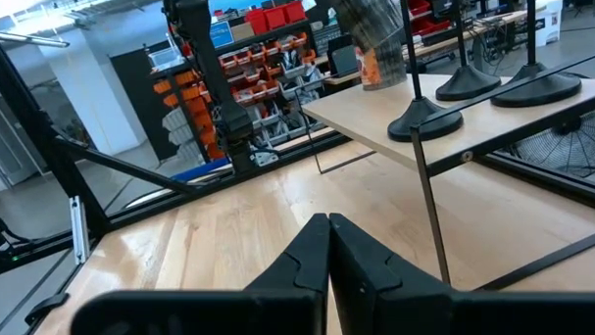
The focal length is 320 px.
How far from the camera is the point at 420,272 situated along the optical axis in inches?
2.52

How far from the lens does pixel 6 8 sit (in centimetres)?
376.3

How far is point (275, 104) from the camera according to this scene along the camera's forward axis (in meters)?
2.390

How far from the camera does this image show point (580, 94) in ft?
0.886

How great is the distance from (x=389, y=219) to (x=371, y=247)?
38.9 centimetres

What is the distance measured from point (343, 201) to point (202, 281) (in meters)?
0.253

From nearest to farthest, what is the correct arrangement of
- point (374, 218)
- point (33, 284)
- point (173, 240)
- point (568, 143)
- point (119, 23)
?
point (374, 218), point (173, 240), point (568, 143), point (33, 284), point (119, 23)

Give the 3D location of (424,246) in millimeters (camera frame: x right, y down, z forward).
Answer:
(152, 94, 376)

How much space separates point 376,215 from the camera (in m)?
0.465

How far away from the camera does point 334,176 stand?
0.630 metres

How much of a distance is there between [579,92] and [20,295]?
3516 millimetres

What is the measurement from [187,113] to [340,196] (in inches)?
94.29

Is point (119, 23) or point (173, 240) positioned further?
point (119, 23)

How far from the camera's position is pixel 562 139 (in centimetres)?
157.4

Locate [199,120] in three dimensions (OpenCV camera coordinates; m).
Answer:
(-0.851, -0.403, 2.734)

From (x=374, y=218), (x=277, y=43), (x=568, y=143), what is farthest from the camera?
(x=277, y=43)

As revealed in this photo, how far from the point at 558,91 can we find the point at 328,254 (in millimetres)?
304

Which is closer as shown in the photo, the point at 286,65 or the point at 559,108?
the point at 559,108

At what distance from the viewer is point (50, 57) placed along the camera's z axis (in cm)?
424.0

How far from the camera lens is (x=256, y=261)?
1.488 feet

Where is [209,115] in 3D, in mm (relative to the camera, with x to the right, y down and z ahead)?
(-761, -451, 2718)

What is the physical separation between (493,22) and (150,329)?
3191mm
